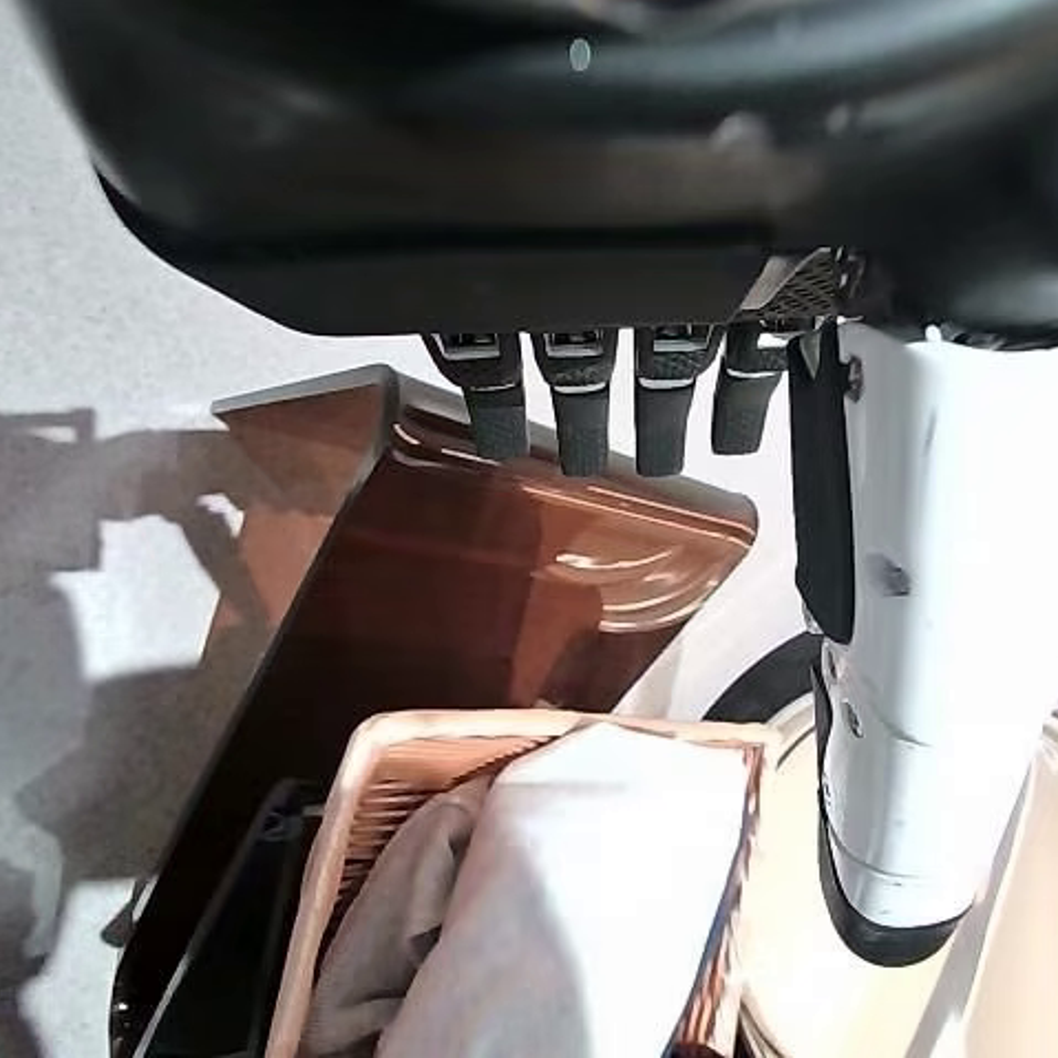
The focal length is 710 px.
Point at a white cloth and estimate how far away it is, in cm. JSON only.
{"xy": [593, 880], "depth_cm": 26.5}
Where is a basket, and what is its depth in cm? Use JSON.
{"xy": [407, 758], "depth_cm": 28.6}
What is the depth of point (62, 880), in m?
0.46
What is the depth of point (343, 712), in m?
0.41
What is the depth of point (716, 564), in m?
0.49
